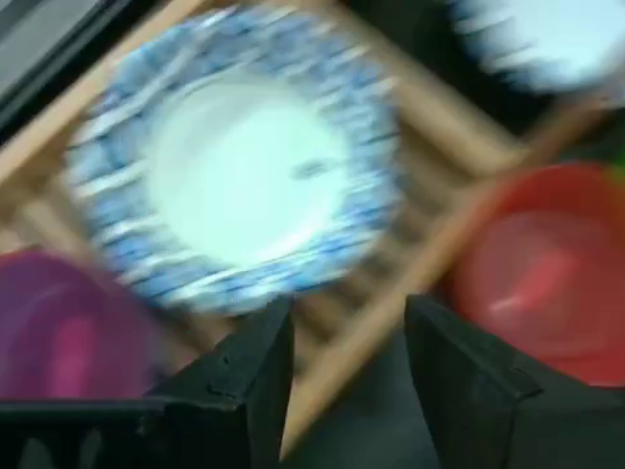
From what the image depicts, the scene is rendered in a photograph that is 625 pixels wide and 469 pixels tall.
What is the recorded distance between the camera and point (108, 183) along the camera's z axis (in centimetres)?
24.2

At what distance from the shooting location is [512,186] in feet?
0.84

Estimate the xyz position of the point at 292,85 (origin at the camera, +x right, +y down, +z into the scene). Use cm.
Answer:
(-1.3, -9.2, 26.2)

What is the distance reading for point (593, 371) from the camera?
0.24 metres

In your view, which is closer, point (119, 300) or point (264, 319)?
point (264, 319)

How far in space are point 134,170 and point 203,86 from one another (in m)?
0.07

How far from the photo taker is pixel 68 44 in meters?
0.30

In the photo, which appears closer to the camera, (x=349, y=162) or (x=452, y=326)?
(x=452, y=326)

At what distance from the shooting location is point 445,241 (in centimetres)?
25.6

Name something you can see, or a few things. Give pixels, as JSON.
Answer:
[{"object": "magenta bowl", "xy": [16, 331]}]

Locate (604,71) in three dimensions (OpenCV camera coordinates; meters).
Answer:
(0.201, -0.112, 0.288)

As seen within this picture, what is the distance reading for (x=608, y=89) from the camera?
28.1cm

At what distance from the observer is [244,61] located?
0.26m

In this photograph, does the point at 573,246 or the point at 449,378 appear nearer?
the point at 449,378

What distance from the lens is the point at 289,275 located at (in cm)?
22.8

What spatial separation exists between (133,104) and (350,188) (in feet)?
0.47

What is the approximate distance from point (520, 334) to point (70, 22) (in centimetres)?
37.8

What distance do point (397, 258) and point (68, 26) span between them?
290mm
